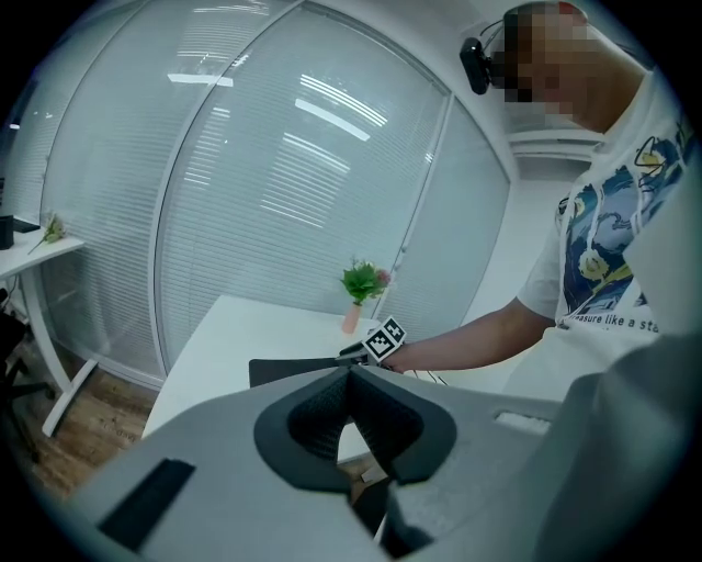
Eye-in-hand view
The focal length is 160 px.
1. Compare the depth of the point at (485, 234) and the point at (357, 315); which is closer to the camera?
the point at (357, 315)
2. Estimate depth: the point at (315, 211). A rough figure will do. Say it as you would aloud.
sixty-seven centimetres
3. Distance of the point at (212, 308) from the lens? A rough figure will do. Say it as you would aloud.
forty-eight centimetres
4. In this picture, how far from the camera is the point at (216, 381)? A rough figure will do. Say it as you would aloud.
twenty-six centimetres
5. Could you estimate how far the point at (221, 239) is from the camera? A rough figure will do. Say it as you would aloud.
fifty-five centimetres
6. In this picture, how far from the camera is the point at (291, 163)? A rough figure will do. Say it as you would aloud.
fifty-seven centimetres
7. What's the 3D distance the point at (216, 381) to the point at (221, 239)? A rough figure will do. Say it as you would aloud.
fifty-three centimetres
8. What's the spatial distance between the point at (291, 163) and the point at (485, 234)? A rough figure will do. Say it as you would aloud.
one hundred sixty centimetres
